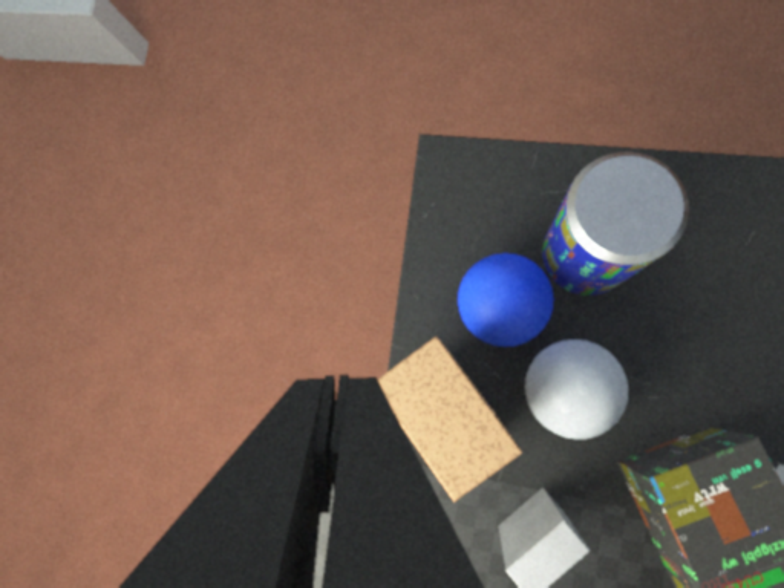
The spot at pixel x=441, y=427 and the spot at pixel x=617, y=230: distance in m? 0.147
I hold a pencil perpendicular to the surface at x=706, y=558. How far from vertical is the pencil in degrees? 0
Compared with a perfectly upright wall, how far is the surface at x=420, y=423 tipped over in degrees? 90
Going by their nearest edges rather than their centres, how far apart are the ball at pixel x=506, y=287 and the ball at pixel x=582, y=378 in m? 0.011
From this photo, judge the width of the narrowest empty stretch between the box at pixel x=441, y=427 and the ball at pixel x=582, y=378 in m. 0.022
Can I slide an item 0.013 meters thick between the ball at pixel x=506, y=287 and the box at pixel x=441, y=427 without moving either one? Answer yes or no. Yes.
